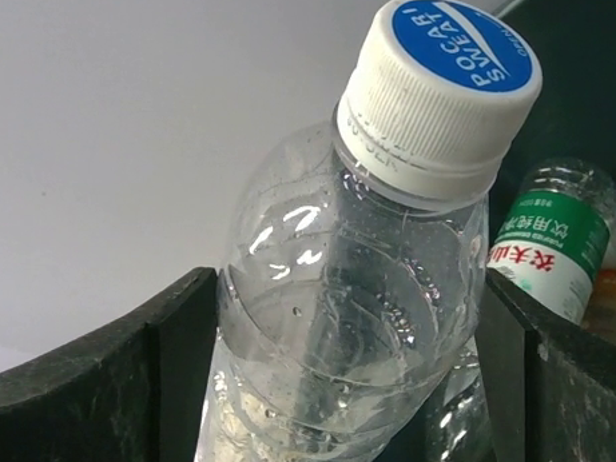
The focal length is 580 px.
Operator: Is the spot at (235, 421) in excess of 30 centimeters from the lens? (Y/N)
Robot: N.
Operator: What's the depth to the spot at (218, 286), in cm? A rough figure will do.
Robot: 15 centimeters.
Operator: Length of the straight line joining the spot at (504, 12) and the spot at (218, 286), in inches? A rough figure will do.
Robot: 9 inches.
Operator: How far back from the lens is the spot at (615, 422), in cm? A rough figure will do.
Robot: 6 centimeters.
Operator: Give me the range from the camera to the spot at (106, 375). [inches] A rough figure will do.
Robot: 3 inches.
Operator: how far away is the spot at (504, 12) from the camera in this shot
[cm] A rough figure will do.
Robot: 29 centimeters.
